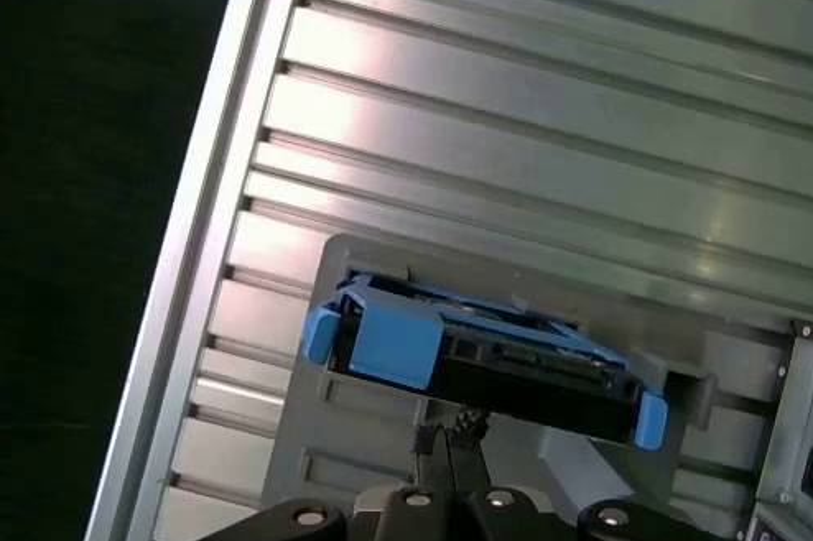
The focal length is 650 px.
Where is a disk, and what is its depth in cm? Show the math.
Position in the image: (489, 362)
Edges: (311, 311), (666, 403)
Apparent size = √((666 − 311)² + (403 − 311)²) = 367 px
Real size ≈ 11.4 cm
Distance = focal length × real size ÷ apparent size = 650 × 11.4 ÷ 367 = 20.2 cm
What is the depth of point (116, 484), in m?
0.358
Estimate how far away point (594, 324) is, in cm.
35.9
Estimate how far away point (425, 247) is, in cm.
36.5
